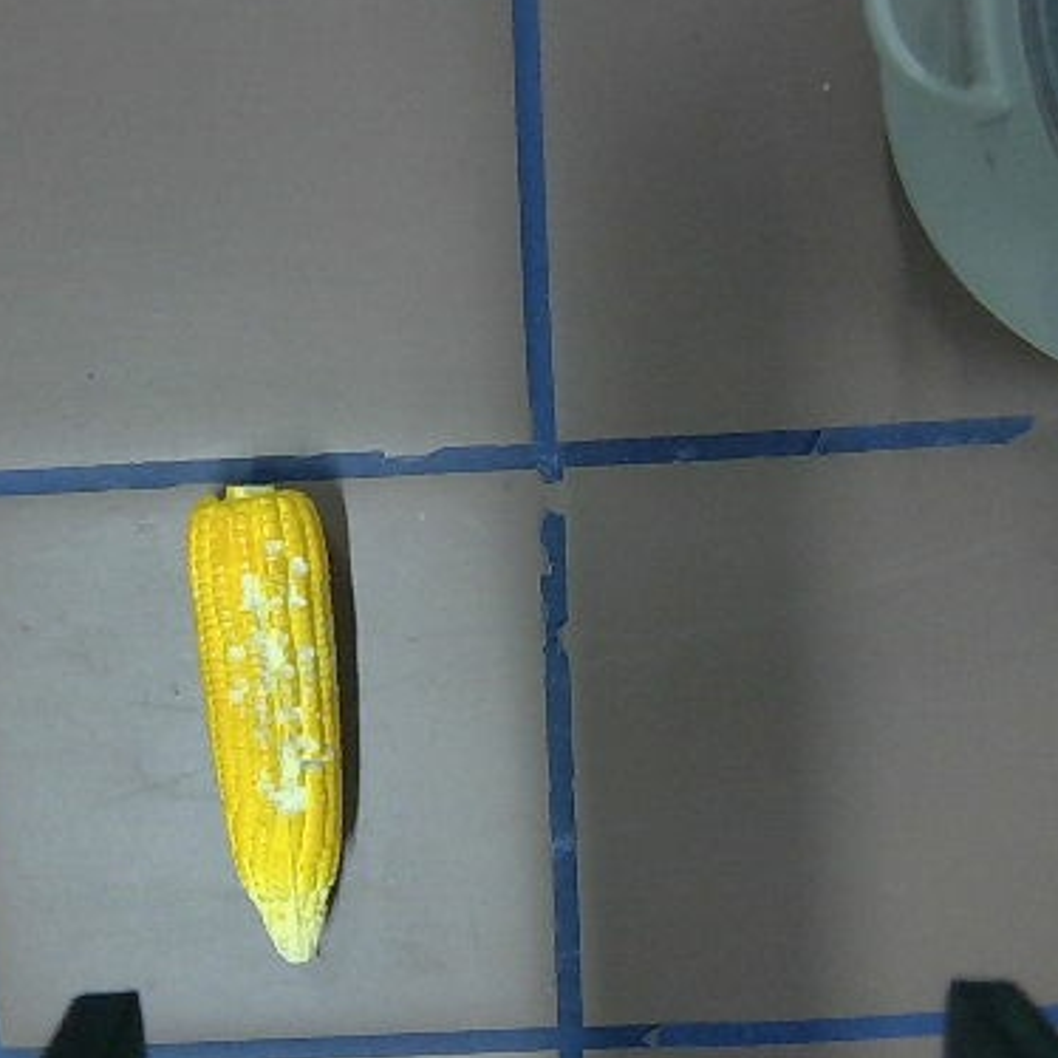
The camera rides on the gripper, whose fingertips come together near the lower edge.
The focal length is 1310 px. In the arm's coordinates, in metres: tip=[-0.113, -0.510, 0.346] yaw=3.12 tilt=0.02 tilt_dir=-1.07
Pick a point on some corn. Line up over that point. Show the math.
Corn: pixel (258, 558)
Spot straight below the gripper: (481, 612)
Gap right in the image ≈ -0.079 m
Gap up in the image ≈ 0.027 m
Image right, in the arm's axes = (cos(yaw), sin(yaw)) = (cos(3.12), sin(3.12)) = (-1.000, 0.022)
Image up, in the arm's axes = (-sin(yaw), cos(yaw)) = (-0.022, -1.000)
Move = gap right · image right + gap up · image up = -0.079 · (-1.000, 0.022) + 0.027 · (-0.022, -1.000) = (0.078, -0.029) m
Target = tip + move = (-0.113, -0.510) + (0.078, -0.029) = (-0.035, -0.539) m
Length of the move = √(0.078² + (-0.029)²) = 0.083 m
Lined up already (within 0.02 m)? 0.083 ≥ 0.02, so no
